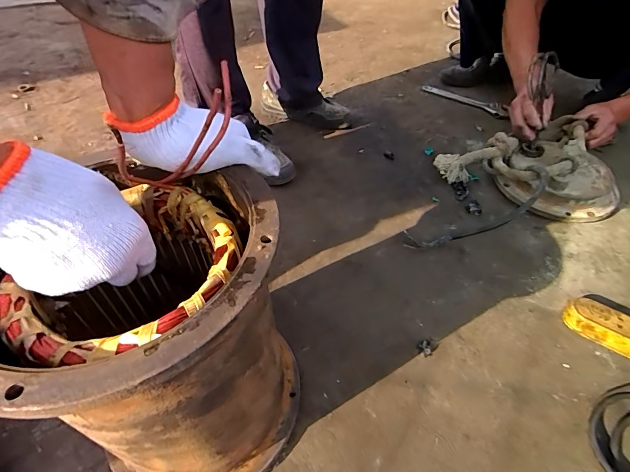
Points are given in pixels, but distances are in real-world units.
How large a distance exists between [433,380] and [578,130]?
0.684 m

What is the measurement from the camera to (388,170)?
3.059 feet

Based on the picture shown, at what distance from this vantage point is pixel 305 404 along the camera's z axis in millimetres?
512

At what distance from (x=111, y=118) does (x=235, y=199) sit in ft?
0.419

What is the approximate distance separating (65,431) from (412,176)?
825mm

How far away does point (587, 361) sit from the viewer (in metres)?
0.554

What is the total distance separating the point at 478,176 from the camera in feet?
2.987

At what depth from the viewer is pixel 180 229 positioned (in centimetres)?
38.8

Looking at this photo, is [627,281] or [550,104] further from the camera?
[550,104]

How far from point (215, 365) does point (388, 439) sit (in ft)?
1.027

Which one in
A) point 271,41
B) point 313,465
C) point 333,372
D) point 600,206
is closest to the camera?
point 313,465

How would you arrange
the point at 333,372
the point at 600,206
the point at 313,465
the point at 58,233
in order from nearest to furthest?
the point at 58,233
the point at 313,465
the point at 333,372
the point at 600,206

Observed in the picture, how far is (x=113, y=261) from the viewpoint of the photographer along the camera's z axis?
282 mm

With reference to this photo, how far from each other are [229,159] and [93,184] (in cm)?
11.4

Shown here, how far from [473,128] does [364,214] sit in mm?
518

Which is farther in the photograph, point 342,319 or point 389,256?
point 389,256

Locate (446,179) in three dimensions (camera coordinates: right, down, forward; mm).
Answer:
(313, -133, 870)

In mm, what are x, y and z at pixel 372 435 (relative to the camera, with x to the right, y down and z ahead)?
(76, 265, 486)

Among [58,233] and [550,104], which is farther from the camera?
[550,104]

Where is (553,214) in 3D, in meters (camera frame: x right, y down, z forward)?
(0.512, -0.047, 0.782)

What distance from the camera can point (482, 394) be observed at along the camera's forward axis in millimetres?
523

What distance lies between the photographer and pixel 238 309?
24.2 cm

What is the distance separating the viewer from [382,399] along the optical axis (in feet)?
1.709
